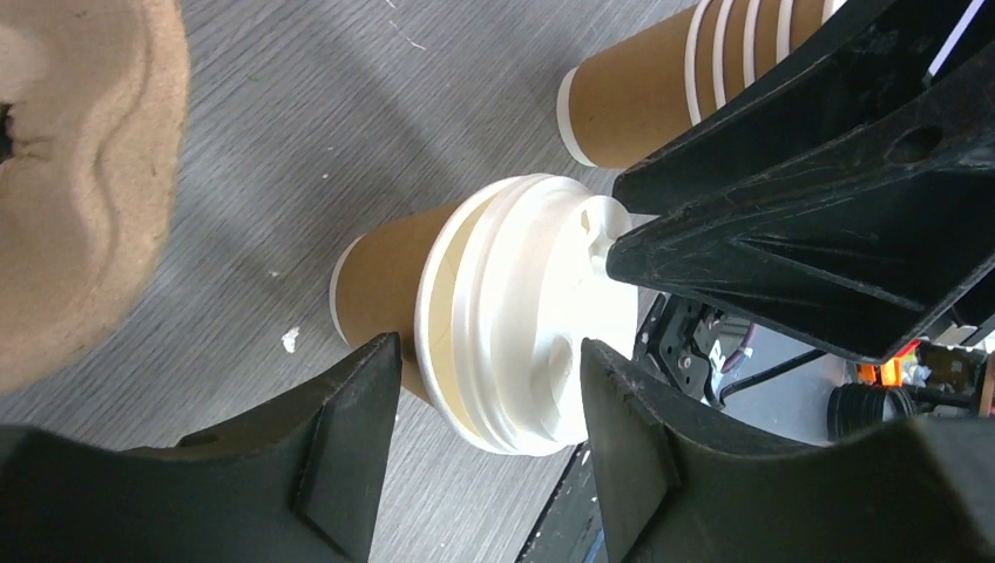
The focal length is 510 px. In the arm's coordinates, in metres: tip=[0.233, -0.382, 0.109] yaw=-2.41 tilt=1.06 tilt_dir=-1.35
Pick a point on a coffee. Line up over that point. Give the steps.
Coffee: pixel (518, 316)
Where the gripper would land: (489, 345)
Error right in the picture ≈ -0.003 m
Error up in the picture ≈ 0.010 m
Picture right, in the arm's axes = (cos(yaw), sin(yaw)) = (cos(-2.41), sin(-2.41)) = (-0.744, -0.668)
Picture up, in the arm's axes = (-sin(yaw), cos(yaw)) = (0.668, -0.744)
Move = error right · picture right + error up · picture up = -0.003 · (-0.744, -0.668) + 0.010 · (0.668, -0.744) = (0.009, -0.005) m
New position = tip + move = (0.233, -0.382) + (0.009, -0.005) = (0.242, -0.387) m
Length of the move = √(0.009² + (-0.005)²) = 0.010 m
Lined up already (within 0.02 m)? 0.010 < 0.02, so yes
